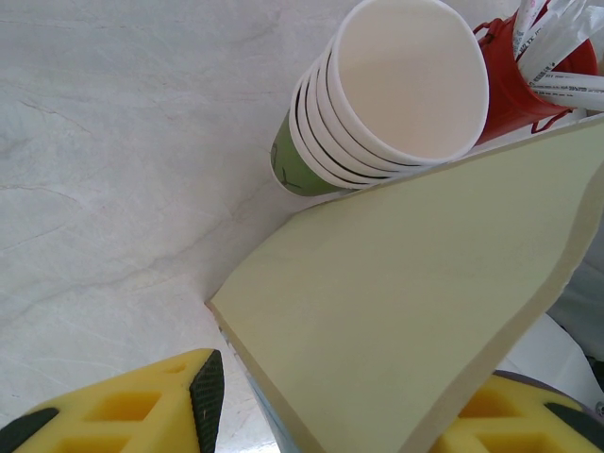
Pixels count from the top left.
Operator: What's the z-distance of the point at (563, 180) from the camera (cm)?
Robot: 8.2 centimetres
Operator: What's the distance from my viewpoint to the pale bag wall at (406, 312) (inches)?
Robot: 3.3 inches
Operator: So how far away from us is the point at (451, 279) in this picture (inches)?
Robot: 3.2 inches
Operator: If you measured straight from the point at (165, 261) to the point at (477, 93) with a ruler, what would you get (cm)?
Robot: 24.4 centimetres
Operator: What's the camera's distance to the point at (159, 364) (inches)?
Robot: 3.1 inches
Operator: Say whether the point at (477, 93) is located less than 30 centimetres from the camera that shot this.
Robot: yes
